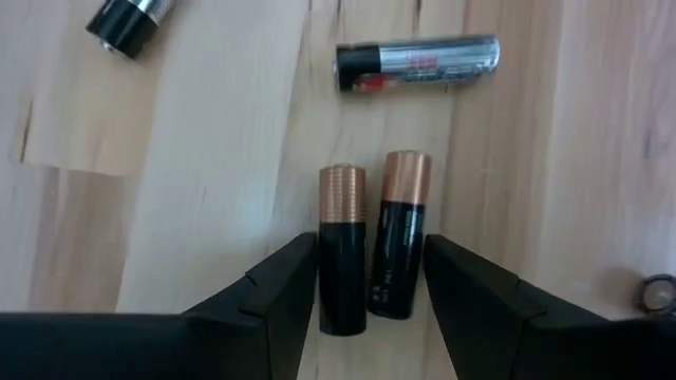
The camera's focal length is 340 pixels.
Along the camera's viewing axis, the spot at <280, 355> is 6.7 cm out.
The camera sees the spot at <487, 34> at a depth of 11.3 cm.
The camera is separated from the spot at <652, 121> by 11.4 cm.
The 3D distance between the spot at <439, 102> and the spot at <503, 132> comes to 2.3 cm.
The camera is separated from the spot at <503, 132> by 11.2 cm.
